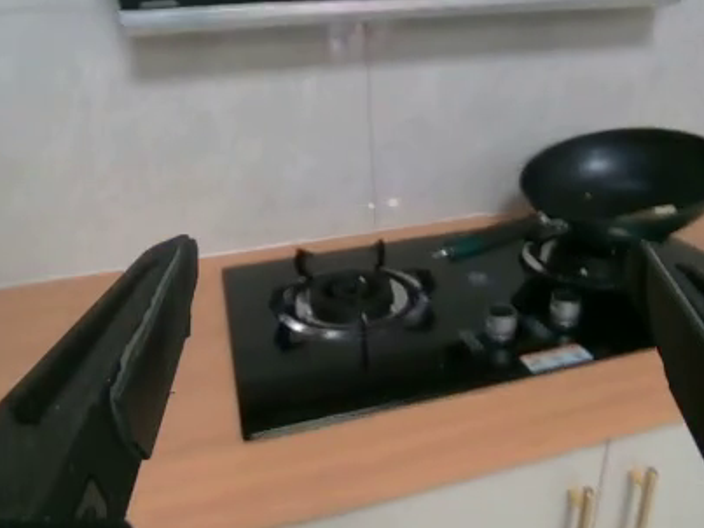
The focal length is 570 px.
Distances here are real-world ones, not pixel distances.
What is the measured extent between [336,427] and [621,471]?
297 mm

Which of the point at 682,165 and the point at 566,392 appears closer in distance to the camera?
the point at 566,392

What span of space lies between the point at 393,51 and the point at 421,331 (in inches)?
18.25

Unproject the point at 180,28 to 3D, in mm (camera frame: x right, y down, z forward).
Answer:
(-236, -326, 799)

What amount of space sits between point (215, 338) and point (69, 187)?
411 millimetres

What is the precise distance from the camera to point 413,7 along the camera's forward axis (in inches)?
33.56

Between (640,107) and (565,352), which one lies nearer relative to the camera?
(565,352)

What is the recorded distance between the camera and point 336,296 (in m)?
0.781

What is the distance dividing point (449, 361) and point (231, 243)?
0.509 m

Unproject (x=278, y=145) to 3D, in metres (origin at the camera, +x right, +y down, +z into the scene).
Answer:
(-0.121, -0.197, 0.957)

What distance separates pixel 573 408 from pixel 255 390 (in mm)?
341

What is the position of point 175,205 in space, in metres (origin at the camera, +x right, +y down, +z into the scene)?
(-0.297, -0.099, 0.977)

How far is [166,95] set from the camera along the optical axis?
0.871 metres

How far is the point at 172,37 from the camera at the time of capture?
852 mm

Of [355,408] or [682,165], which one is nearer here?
[355,408]

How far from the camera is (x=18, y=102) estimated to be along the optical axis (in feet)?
2.807

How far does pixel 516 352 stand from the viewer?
0.672m

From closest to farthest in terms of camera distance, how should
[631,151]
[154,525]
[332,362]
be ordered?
[154,525] → [332,362] → [631,151]

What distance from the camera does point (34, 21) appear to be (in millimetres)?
805

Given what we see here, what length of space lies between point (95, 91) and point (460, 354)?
656 mm

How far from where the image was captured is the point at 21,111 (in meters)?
0.861

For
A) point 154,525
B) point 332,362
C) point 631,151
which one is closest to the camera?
point 154,525

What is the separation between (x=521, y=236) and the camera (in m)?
0.909
